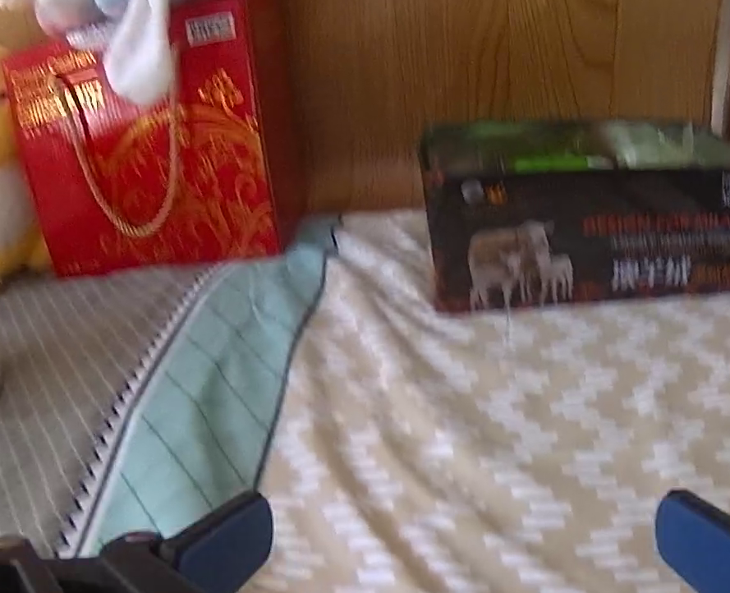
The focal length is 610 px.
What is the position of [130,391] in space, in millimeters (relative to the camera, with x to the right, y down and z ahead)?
(-122, 46, 296)

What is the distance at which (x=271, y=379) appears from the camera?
0.988 ft

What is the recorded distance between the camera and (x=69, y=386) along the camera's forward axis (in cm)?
31.4

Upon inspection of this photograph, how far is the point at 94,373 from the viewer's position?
319mm

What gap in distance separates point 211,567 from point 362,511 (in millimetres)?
121

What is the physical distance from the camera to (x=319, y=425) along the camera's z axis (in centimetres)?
26.2

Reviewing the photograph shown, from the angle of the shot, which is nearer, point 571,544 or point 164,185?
point 571,544

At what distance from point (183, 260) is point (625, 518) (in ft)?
1.164

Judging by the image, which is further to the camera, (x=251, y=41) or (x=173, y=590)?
(x=251, y=41)

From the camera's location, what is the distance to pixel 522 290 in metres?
0.322

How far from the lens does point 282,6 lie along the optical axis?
430 millimetres

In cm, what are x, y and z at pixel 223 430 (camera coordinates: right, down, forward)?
(-6.6, 5.9, 27.0)

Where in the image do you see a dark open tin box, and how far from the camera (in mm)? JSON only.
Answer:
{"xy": [592, 233], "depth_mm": 304}

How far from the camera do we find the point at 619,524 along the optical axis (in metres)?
0.195

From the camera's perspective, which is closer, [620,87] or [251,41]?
[251,41]

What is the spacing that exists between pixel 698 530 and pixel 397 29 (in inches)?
16.78

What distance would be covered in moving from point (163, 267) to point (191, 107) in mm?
117

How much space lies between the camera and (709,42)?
0.404 meters
